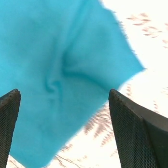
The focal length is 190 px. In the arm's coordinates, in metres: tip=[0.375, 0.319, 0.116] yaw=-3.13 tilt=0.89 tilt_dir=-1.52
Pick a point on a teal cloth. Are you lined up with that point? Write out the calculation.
Teal cloth: pixel (17, 33)
Spot straight below the gripper: (68, 85)
Error right in the image: about -0.060 m
Error up in the image: about 0.064 m
Image right, in the arm's axes = (cos(yaw), sin(yaw)) = (cos(-3.13), sin(-3.13)) = (-1.000, -0.012)
Image up, in the arm's axes = (-sin(yaw), cos(yaw)) = (0.012, -1.000)
Move = error right * image right + error up * image up = -0.060 * (-1.000, -0.012) + 0.064 * (0.012, -1.000) = (0.061, -0.063) m
New position = tip + move = (0.375, 0.319) + (0.061, -0.063) = (0.436, 0.256) m
Distance to move = sqrt(0.061^2 + (-0.063)^2) = 0.088 m
Lined up (within 0.02 m)? 0.088 >= 0.02, so no
